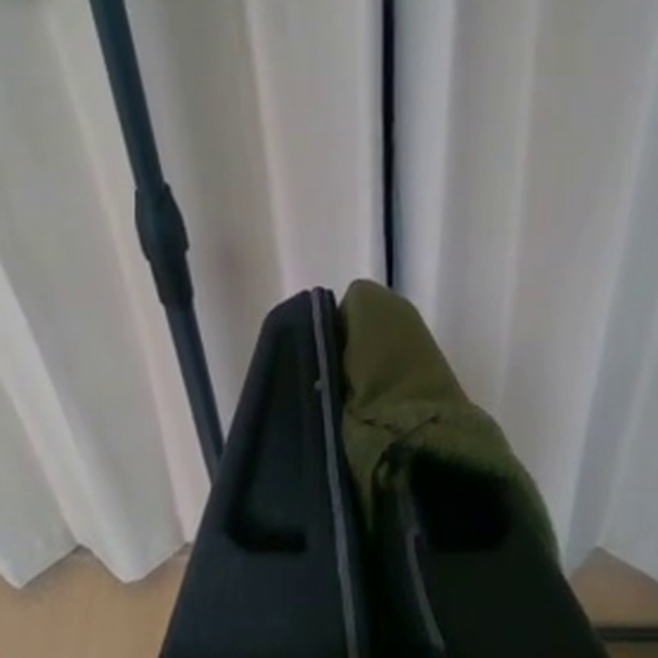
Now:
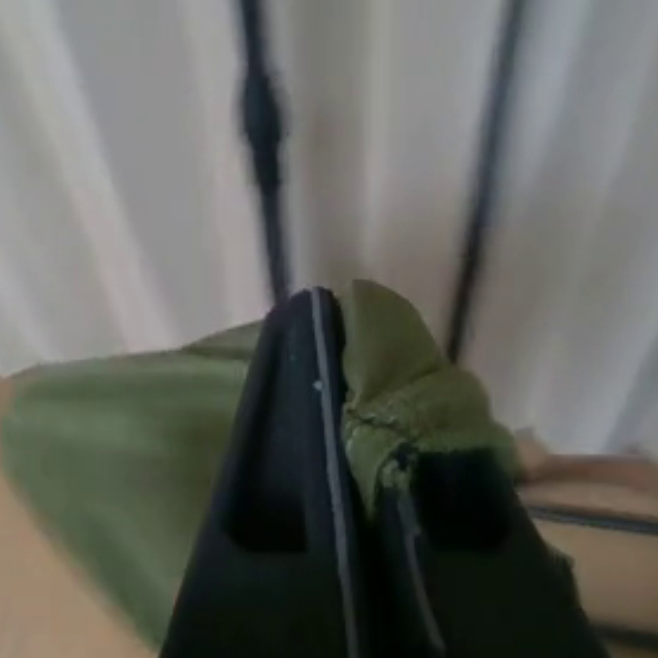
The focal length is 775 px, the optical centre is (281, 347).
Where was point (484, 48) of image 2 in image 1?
[368, 165]
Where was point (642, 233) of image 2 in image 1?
[552, 326]
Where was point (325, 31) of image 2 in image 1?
[221, 170]
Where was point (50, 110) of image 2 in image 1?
out of view
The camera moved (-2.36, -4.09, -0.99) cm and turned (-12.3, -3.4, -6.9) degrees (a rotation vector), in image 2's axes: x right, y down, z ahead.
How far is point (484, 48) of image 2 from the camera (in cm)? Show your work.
In image 1: (368, 165)
Lens distortion: small
Corrected for the turn = (368, 165) rotated by (12.3, 3.4, 6.9) degrees = (457, -9)
Shift in y = -9 − 48 = -57 px
Pixels from centre = -9 − 347 = -356 px
Depth = (focal length × move down − pixels from centre × move ahead) / shift = (775 × (-4.09) − (-356) × (-0.99)) / (-57) = (-3169.75 − 352.44) / (-57) = -3522.19 / (-57) = 61.8 cm
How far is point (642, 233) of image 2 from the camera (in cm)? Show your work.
In image 1: (552, 326)
Lens distortion: small
Corrected for the turn = (552, 326) rotated by (12.3, 3.4, 6.9) degrees = (623, 192)
Shift in y = 192 − 233 = -41 px
Pixels from centre = 192 − 347 = -155 px
Depth = (focal length × move down − pixels from centre × move ahead) / shift = (775 × (-4.09) − (-155) × (-0.99)) / (-41) = (-3169.75 − 153.45) / (-41) = -3323.2 / (-41) = 81.1 cm
